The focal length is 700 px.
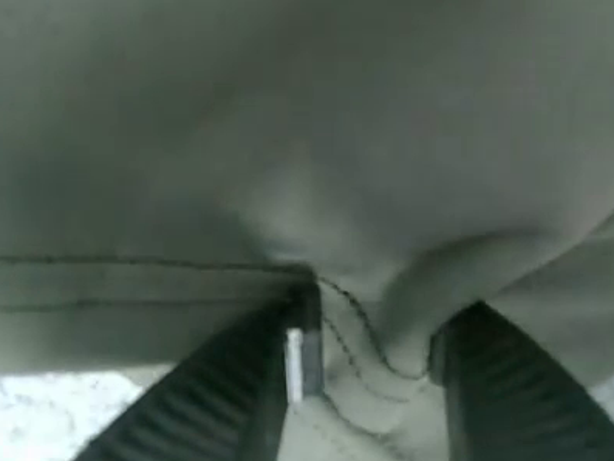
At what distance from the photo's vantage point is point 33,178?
10.2 centimetres

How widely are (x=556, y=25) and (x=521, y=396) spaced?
5.2 centimetres

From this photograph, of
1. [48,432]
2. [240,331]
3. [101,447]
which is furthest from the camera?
[48,432]

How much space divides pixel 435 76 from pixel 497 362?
44 millimetres

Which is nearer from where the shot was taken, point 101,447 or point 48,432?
point 101,447

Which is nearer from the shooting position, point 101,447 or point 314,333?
point 101,447

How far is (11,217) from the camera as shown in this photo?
0.345 feet

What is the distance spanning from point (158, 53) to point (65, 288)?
0.042 meters

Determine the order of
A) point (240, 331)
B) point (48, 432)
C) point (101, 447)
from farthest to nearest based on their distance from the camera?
point (48, 432), point (240, 331), point (101, 447)

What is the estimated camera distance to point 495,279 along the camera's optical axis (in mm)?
115

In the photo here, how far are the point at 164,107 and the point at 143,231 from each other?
0.022 m

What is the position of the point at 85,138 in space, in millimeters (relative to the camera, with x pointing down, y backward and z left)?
(-13, -100, 31)

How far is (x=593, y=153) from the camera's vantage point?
0.104 m

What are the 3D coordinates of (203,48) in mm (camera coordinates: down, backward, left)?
(-25, -95, 14)

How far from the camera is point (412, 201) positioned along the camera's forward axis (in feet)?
0.360

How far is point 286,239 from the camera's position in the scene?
11.4 cm

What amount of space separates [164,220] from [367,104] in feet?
0.119

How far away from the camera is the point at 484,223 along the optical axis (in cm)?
11.2

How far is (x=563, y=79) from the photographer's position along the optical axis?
0.098 meters

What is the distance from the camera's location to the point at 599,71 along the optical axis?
0.320 feet

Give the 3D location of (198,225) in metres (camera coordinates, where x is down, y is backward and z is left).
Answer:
(-0.001, -0.112, 0.017)
